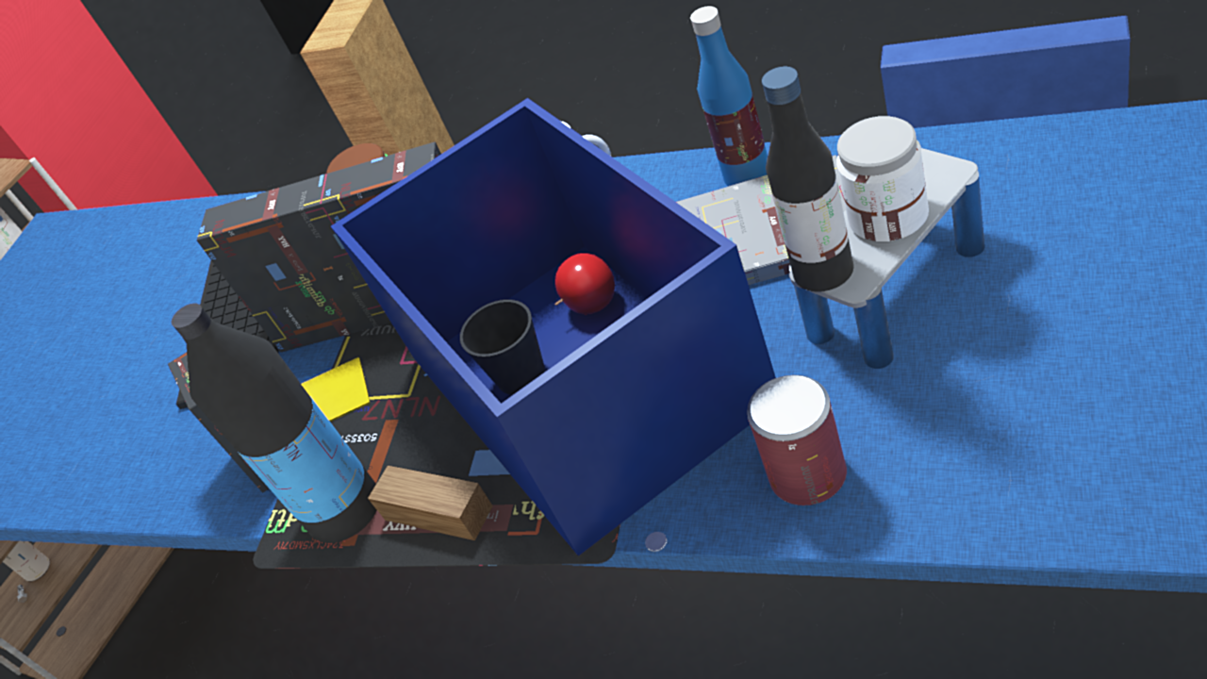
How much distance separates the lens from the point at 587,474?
1045 mm

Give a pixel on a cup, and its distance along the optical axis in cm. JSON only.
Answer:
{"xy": [498, 336], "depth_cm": 128.0}

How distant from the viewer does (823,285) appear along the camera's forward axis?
109.0 cm

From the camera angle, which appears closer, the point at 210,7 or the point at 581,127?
the point at 581,127

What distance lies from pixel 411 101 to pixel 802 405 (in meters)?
1.828

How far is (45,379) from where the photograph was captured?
1564 mm

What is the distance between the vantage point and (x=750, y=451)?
1122 millimetres

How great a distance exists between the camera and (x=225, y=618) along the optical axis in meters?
2.138

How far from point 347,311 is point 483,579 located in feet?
2.556

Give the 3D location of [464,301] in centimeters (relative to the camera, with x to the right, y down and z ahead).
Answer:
(-16.5, -4.5, 134.5)

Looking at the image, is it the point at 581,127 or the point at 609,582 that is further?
the point at 581,127

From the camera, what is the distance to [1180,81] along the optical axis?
2342 mm

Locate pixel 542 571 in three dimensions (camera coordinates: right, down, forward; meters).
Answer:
(-0.107, 0.408, 1.994)

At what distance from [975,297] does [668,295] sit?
376 mm

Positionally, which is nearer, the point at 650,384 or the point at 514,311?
the point at 650,384

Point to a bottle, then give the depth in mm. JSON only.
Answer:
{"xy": [275, 426], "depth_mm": 1077}

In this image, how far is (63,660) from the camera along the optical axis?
217.8 centimetres

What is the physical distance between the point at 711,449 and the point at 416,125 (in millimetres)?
1703

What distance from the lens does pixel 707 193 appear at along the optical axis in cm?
137.2
